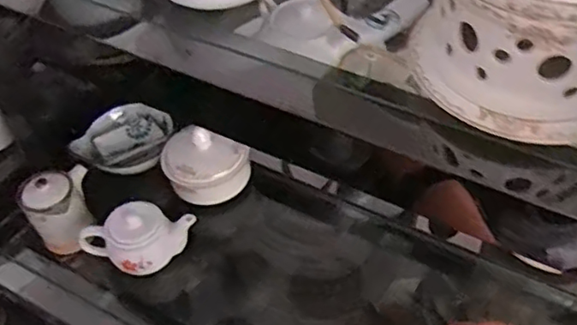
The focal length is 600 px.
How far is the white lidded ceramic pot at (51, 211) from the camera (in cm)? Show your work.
Endpoints: (57, 171), (57, 256)
Real size ~ 9.7 cm
Apparent size = 256 - 171 = 85 px
Distance from the camera = focal length * real size / apparent size = 600 * 9.7 / 85 = 68.5 cm
